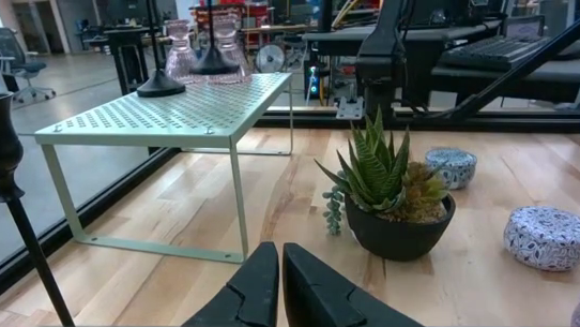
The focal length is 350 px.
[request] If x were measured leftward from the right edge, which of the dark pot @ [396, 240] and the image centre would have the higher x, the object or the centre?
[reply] The centre
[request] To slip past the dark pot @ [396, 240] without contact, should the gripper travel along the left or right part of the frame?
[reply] Left
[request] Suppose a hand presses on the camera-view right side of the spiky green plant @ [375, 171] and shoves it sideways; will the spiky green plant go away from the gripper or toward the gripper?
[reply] Toward the gripper
